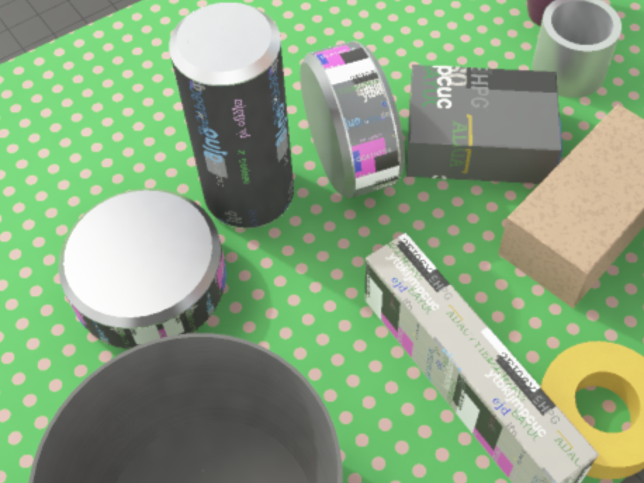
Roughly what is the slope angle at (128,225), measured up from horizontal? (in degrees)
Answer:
Approx. 0 degrees
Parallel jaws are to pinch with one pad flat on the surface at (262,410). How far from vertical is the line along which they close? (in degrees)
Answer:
Approx. 73 degrees
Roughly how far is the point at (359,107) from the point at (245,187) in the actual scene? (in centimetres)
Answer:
Approx. 7.5 cm
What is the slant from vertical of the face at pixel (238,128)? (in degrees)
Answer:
Approx. 0 degrees
